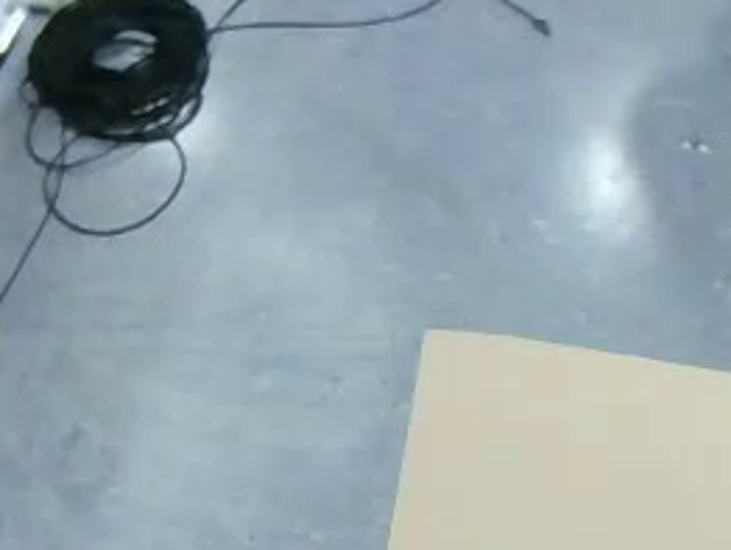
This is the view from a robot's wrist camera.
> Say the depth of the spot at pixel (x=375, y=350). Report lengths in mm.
Depth: 1599 mm.
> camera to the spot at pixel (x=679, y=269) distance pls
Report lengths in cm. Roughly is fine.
The camera is 167 cm from the spot at pixel (x=679, y=269).
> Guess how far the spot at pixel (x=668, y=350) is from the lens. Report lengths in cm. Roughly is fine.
Approximately 158 cm.
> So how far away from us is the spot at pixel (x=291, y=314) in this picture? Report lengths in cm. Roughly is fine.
The camera is 164 cm from the spot at pixel (x=291, y=314).
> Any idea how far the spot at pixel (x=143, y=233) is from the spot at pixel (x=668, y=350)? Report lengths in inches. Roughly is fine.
My estimate is 36 in.
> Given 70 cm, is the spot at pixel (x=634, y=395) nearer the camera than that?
Yes.
